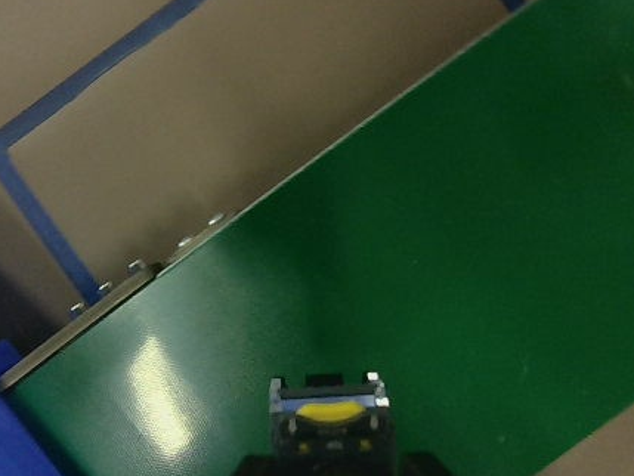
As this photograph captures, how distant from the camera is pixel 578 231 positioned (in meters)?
0.26

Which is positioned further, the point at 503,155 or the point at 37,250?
the point at 37,250

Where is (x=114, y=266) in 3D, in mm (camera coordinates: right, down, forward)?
(-97, 14, 323)

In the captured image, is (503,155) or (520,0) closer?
(503,155)

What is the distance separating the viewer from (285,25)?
0.32 metres

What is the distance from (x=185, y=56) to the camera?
1.054 feet

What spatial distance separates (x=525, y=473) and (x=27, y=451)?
7.44 inches

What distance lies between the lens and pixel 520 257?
0.26 metres

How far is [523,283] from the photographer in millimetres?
256

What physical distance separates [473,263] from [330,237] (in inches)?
2.11

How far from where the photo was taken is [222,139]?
0.32 metres

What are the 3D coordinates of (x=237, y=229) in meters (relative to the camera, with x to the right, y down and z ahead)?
(-0.030, -0.003, 0.254)

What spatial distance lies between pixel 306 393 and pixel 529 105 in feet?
0.48

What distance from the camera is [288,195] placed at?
25.3 cm

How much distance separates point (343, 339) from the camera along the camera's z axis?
0.840 feet

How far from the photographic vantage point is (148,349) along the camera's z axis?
10.02 inches

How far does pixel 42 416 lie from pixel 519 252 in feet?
0.62

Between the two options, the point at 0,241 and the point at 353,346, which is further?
the point at 0,241

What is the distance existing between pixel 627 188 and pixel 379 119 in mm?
94

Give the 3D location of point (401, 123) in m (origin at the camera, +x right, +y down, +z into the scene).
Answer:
(0.031, -0.042, 0.253)

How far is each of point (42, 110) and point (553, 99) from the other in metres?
0.23
